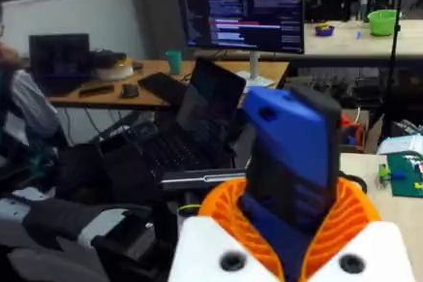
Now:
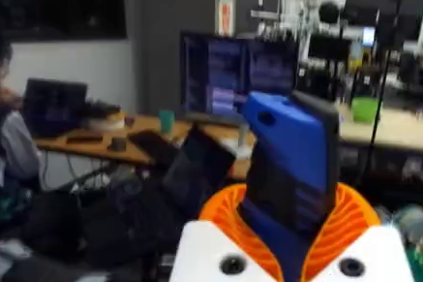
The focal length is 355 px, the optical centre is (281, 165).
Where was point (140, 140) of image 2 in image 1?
[151, 83]
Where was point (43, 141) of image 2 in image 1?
[57, 98]
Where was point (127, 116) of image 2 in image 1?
[134, 62]
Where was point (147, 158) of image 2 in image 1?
[160, 100]
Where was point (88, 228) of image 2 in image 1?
[112, 173]
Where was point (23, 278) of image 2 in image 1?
[41, 220]
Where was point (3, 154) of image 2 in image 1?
[20, 114]
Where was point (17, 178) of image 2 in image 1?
[41, 136]
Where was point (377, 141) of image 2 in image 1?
[397, 53]
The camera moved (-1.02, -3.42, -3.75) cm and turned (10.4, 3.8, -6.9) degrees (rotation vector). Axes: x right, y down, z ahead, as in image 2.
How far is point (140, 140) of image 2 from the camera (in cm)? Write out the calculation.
In image 1: (151, 83)
Lens distortion: small
Without the rotation = (151, 83) rotated by (-10.4, -3.8, 6.9) degrees = (135, 131)
Disparity in y = 131 - 140 = -9 px, too small to triangulate
Estimated depth ~ 169.3 cm
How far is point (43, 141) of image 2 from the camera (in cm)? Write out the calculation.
In image 1: (57, 98)
Lens distortion: small
Without the rotation = (57, 98) rotated by (-10.4, -3.8, 6.9) degrees = (35, 133)
Disparity in x = 35 - 43 = -8 px, too small to triangulate
Estimated depth ~ 164.3 cm
